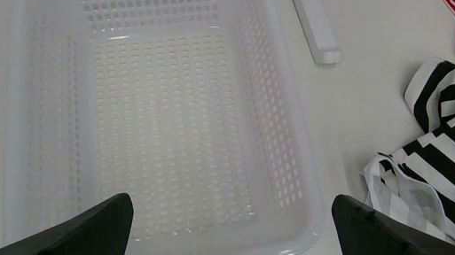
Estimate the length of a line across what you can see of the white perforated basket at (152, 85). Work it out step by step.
Physical size ~ 26.4 cm
Edges: (8, 134), (297, 95)
Size in pixels = sqrt((297 - 8)**2 + (134 - 95)**2) = 292 px
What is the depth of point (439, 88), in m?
0.435
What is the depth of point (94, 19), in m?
0.427
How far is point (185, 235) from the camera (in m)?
0.383
